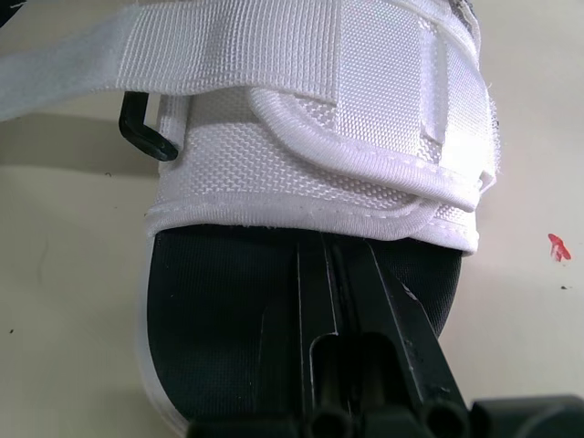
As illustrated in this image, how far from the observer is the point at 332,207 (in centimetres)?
8.3

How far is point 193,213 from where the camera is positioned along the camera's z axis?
0.088 m

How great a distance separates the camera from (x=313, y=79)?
0.082 meters

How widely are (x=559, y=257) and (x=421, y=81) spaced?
8.4cm

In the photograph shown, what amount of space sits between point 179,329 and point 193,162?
1.80 inches

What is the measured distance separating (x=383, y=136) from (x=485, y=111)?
0.052m

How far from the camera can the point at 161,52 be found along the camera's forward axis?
0.287 ft

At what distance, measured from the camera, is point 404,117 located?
0.088m

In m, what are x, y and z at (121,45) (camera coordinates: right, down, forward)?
(-0.044, -0.044, 0.089)

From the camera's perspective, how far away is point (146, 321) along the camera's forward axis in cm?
9.9

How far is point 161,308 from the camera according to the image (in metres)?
0.099

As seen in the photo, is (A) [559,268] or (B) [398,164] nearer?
(B) [398,164]

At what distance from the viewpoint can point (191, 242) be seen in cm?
9.9

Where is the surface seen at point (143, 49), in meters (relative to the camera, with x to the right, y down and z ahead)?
(-0.038, -0.042, 0.088)

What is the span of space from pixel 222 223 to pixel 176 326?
0.034 metres

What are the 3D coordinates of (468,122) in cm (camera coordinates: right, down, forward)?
(4.9, -2.7, 9.9)

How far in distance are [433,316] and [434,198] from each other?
3.3 centimetres

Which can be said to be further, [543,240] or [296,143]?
[543,240]

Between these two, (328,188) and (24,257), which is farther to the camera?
(24,257)

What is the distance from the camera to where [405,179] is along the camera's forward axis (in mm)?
82
